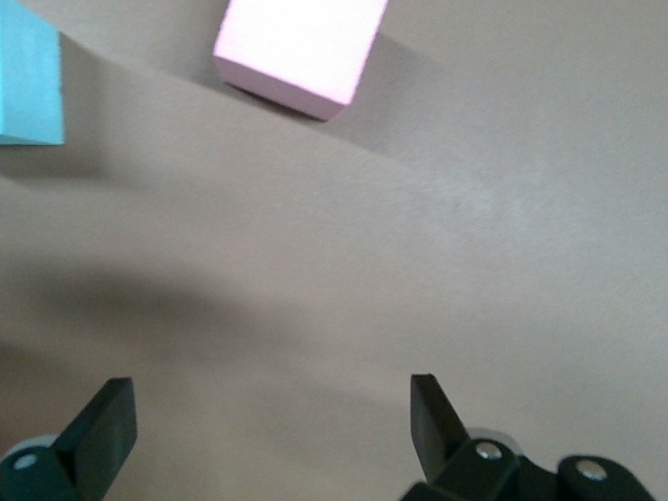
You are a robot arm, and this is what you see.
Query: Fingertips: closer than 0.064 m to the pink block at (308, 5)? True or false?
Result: False.
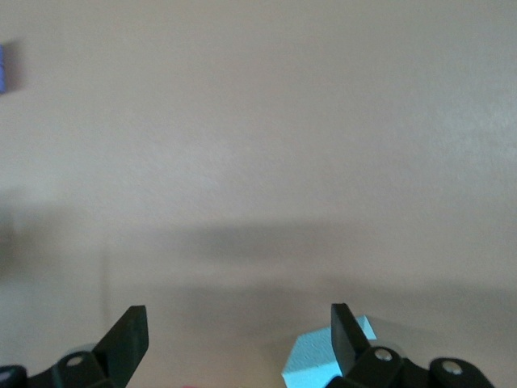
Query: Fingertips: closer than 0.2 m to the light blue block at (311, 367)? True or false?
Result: True.
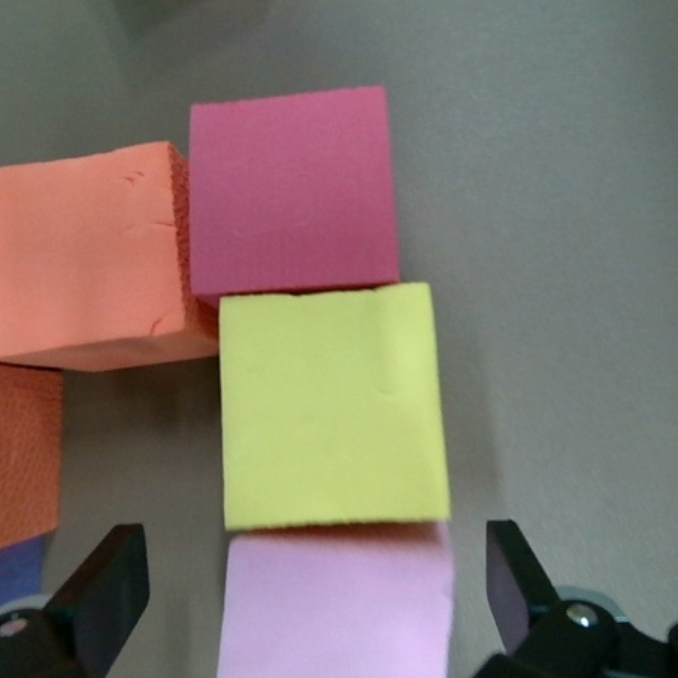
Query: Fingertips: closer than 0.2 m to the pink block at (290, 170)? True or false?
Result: True.
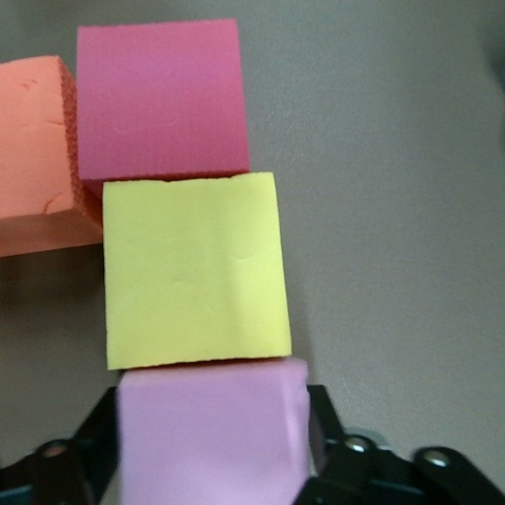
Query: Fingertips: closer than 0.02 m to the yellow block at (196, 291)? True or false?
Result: False.
